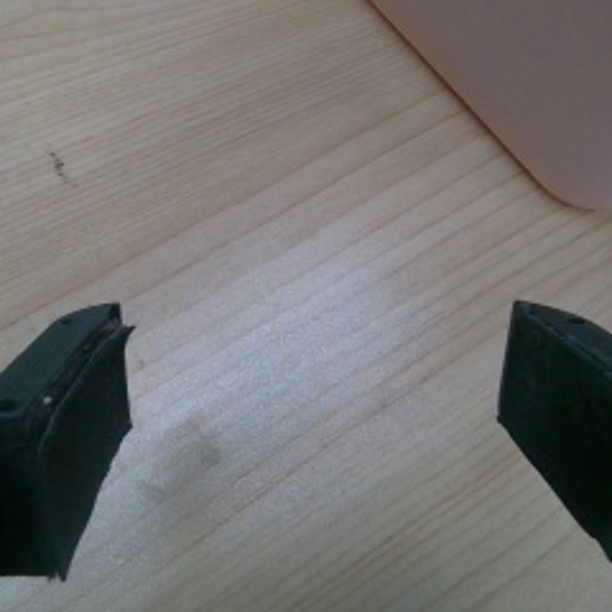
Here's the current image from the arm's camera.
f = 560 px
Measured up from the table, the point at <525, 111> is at 1.7 centimetres.
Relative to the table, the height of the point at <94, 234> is 0.0 centimetres.
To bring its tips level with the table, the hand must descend 3.8 centimetres.
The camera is 14.7 centimetres above the table.
